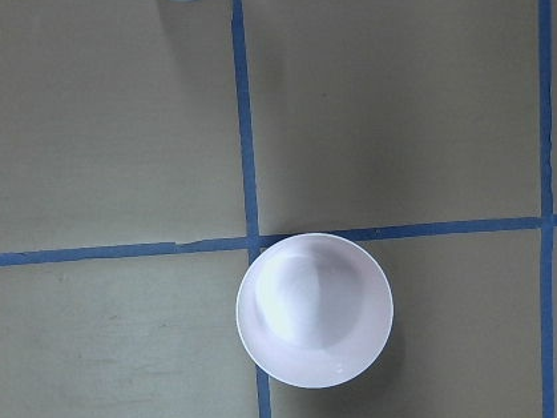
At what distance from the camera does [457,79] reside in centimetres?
49.5

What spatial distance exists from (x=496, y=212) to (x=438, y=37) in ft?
0.479

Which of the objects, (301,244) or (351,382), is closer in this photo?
(301,244)

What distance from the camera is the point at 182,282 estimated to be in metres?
0.502

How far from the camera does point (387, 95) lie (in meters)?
0.495

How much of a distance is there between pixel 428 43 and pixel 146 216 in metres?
0.262

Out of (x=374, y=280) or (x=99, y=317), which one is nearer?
(x=374, y=280)

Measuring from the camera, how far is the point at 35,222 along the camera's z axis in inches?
19.56

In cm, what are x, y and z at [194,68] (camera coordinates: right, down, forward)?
(-6.6, -11.0, 49.1)

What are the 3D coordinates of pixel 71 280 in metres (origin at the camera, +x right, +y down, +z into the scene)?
(-0.170, 0.058, 0.500)

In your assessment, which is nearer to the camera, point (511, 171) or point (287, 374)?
point (287, 374)

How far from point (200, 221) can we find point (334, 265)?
0.114m

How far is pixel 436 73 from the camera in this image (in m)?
0.494

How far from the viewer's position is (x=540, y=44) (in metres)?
0.494

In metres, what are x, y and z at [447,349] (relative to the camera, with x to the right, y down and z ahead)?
(0.140, 0.117, 0.508)

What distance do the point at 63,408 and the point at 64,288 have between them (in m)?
0.102

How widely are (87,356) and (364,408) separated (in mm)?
236

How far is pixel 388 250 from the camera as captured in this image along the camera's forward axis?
1.647 ft

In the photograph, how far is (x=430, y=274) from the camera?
50.4cm

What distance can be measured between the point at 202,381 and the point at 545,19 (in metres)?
0.399

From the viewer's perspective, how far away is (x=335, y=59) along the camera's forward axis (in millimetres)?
493
